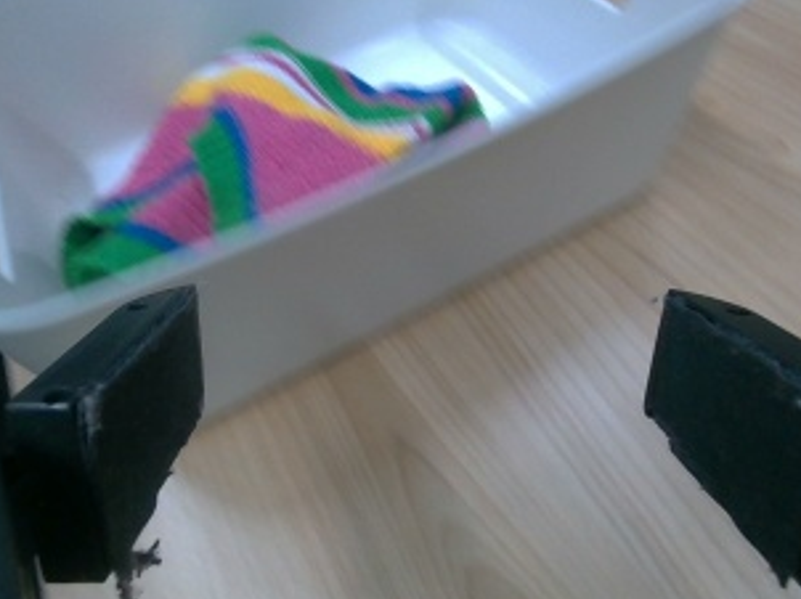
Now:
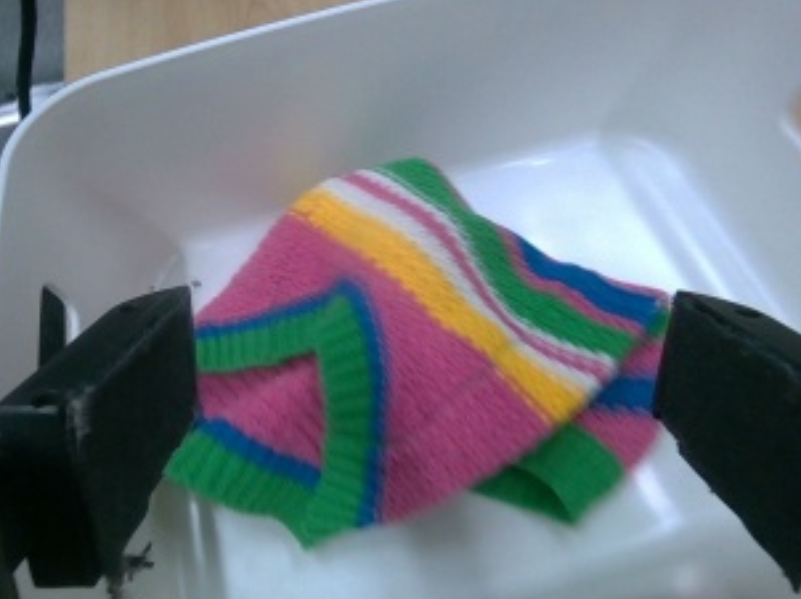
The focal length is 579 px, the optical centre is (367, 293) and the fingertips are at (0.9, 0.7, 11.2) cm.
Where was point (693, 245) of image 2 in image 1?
[500, 77]
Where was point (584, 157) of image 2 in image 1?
[408, 42]
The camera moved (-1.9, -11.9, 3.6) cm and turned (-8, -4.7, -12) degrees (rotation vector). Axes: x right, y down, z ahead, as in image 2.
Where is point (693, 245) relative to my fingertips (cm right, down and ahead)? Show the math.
Same point in image 1: (500, 77)
Lens distortion: small
With the camera's turn undone = (500, 77) rotated by (8, 4.7, 12) degrees = (616, 14)
Disparity in y = 14 - 245 = -231 px
Pixels from centre = 14 - 293 = -279 px
Depth = (focal length * move down - pixels from centre * move ahead) / disparity = (579 * (-11.9) - (-279) * 3.6) / (-231) = (-6890.1 - (-1004.4)) / (-231) = -5885.7 / (-231) = 25.5 cm
Right of the camera ≈ 14.5 cm
Down from the camera ≈ -2.2 cm
Offset = (right, down, depth) - fingertips = (14.5, -2.2, 25.5) - (0.9, 0.7, 11.2) = (13.6, -2.9, 14.3) cm
Between the fingers? no
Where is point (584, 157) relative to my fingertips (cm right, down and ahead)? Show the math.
Same point in image 1: (408, 42)
Lens distortion: small
With the camera's turn undone = (408, 42) rotated by (8, 4.7, 12) degrees = (526, -44)
Disparity in y = -44 - 157 = -201 px
Pixels from centre = -44 - 293 = -337 px
Depth = (focal length * move down - pixels from centre * move ahead) / disparity = (579 * (-11.9) - (-337) * 3.6) / (-201) = (-6890.1 - (-1213.2)) / (-201) = -5676.9 / (-201) = 28.2 cm
Right of the camera = (x - centre x) * depth / focal length = (584 - 367) * 28.2 / 579 = 10.6 cm
Down from the camera = (y - centre y) * depth / focal length = (157 - 293) * 28.2 / 579 = -6.6 cm
Offset = (right, down, depth) - fingertips = (10.6, -6.6, 28.2) - (0.9, 0.7, 11.2) = (9.7, -7.3, 17.0) cm
Between the fingers? no
